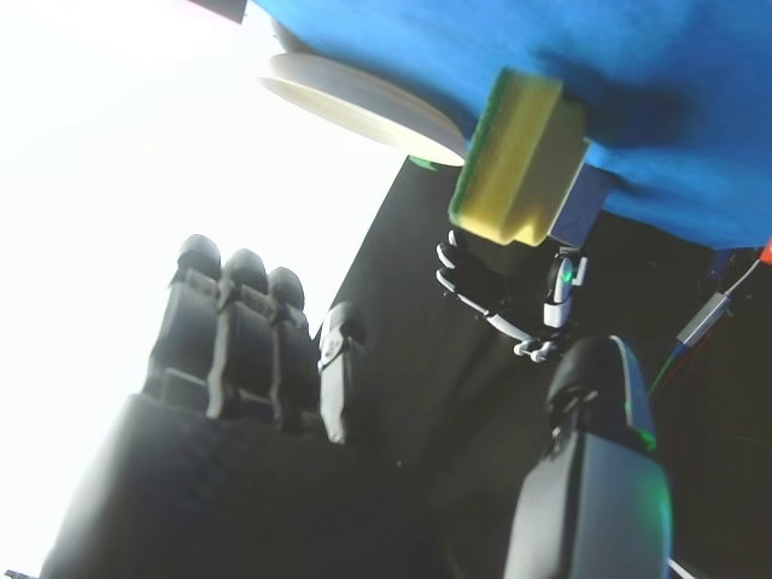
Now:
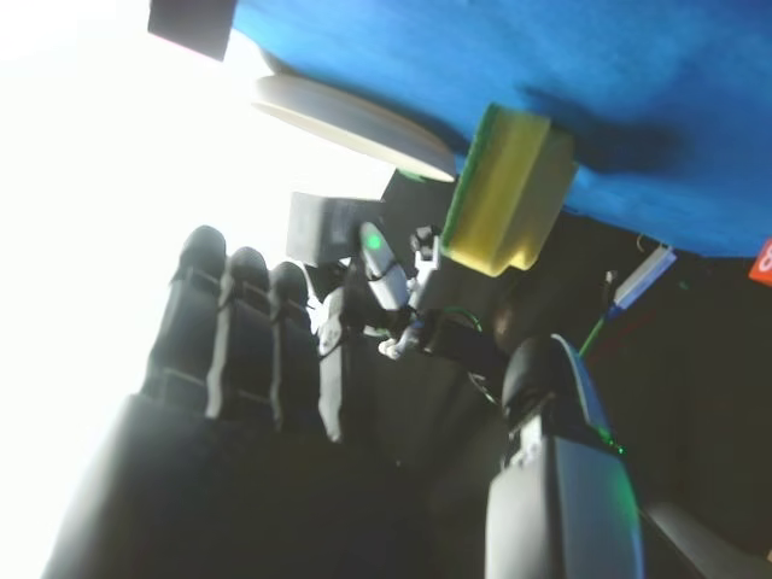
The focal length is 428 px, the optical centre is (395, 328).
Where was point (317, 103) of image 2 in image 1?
[331, 78]
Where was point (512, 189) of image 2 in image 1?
[522, 153]
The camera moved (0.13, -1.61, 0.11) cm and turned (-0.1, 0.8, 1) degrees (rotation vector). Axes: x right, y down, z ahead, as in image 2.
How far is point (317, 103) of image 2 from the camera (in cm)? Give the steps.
Same point in image 1: (331, 78)
Lens distortion: too large to triangulate
Depth ~ 24.3 cm
